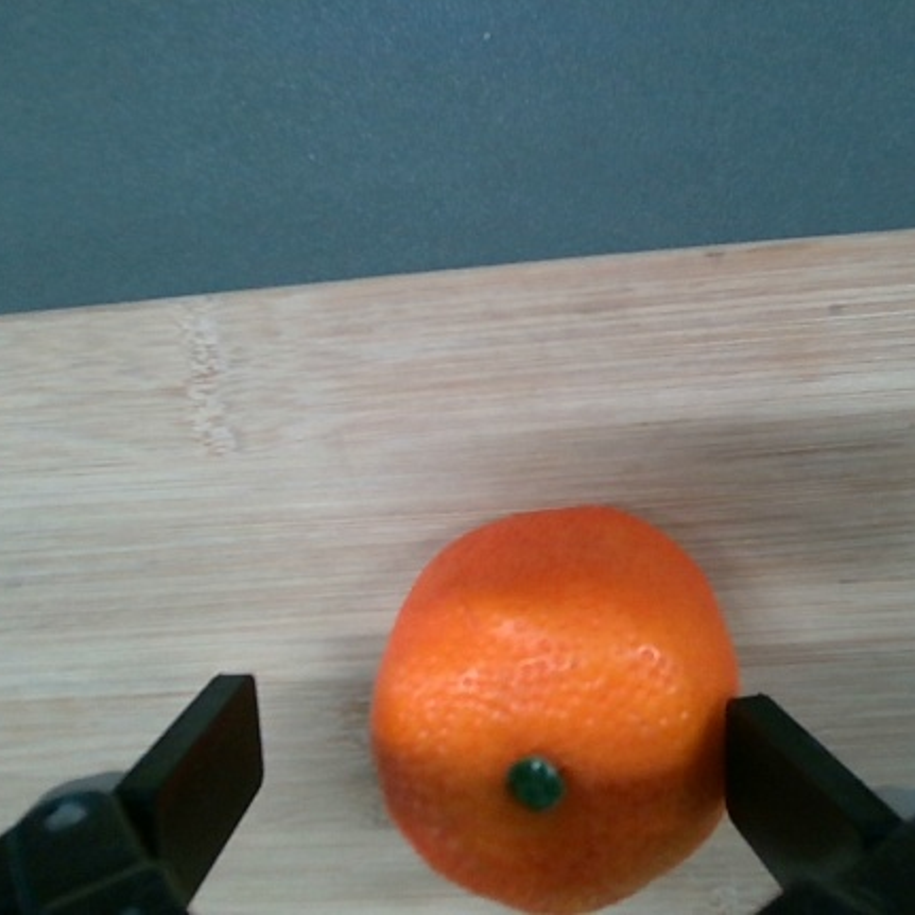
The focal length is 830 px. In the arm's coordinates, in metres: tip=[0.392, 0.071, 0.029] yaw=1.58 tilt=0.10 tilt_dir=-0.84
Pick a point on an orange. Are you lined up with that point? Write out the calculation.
Orange: at (553, 699)
Going straight down, the gripper lands at: (502, 725)
Offset right in the picture ≈ 0.013 m
Offset up in the picture ≈ 0.023 m
Picture right, in the arm's axes = (cos(yaw), sin(yaw)) = (cos(1.58), sin(1.58)) = (-0.009, 1.000)
Picture up, in the arm's axes = (-sin(yaw), cos(yaw)) = (-1.000, -0.009)
Move = offset right × picture right + offset up × picture up = 0.013 × (-0.009, 1.000) + 0.023 × (-1.000, -0.009) = (-0.023, 0.013) m
Goal = tip + move = (0.392, 0.071) + (-0.023, 0.013) = (0.369, 0.084) m
Length of the move = √((-0.023)² + 0.013²) = 0.026 m
Lined up (within 0.02 m)? 0.026 ≥ 0.02, so no
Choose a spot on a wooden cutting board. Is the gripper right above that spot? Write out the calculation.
Wooden cutting board: at (718, 406)
Going straight down, the gripper lands at: (502, 725)
Offset right in the picture ≈ 0.045 m
Offset up in the picture ≈ 0.062 m
Picture right, in the arm's axes = (cos(yaw), sin(yaw)) = (cos(1.58), sin(1.58)) = (-0.009, 1.000)
Picture up, in the arm's axes = (-sin(yaw), cos(yaw)) = (-1.000, -0.009)
Move = offset right × picture right + offset up × picture up = 0.045 × (-0.009, 1.000) + 0.062 × (-1.000, -0.009) = (-0.062, 0.044) m
Goal = tip + move = (0.392, 0.071) + (-0.062, 0.044) = (0.330, 0.115) m
Length of the move = √((-0.062)² + 0.044²) = 0.076 m
Lined up (within 0.02 m)? 0.076 ≥ 0.02, so no
